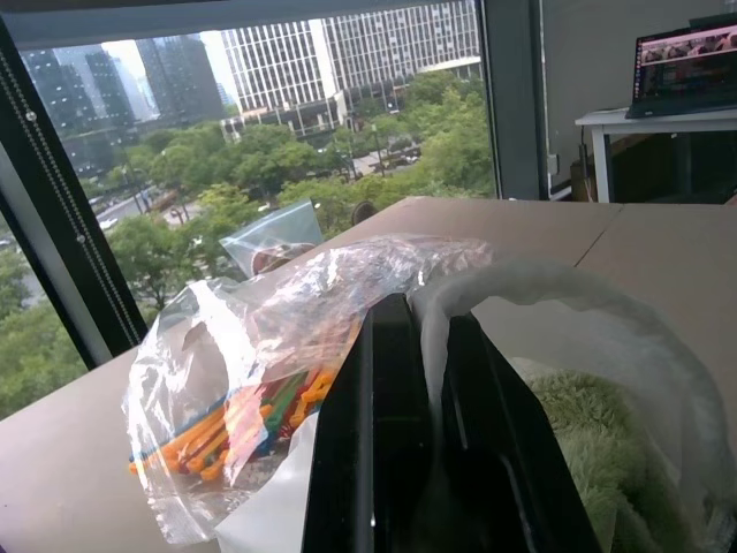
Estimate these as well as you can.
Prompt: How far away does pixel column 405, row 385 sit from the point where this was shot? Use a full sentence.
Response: From the lens, pixel column 405, row 385 is about 6.5 cm away.

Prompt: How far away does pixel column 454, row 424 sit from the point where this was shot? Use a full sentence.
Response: From the lens, pixel column 454, row 424 is about 6.3 cm away.

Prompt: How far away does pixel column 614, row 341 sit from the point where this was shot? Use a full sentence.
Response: From the lens, pixel column 614, row 341 is about 10.9 cm away.

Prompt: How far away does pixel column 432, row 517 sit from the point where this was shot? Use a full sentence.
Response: From the lens, pixel column 432, row 517 is about 6.3 cm away.

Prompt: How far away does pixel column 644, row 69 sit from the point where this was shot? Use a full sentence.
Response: From the lens, pixel column 644, row 69 is about 107.1 cm away.

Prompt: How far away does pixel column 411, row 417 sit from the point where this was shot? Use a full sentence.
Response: From the lens, pixel column 411, row 417 is about 6.2 cm away.

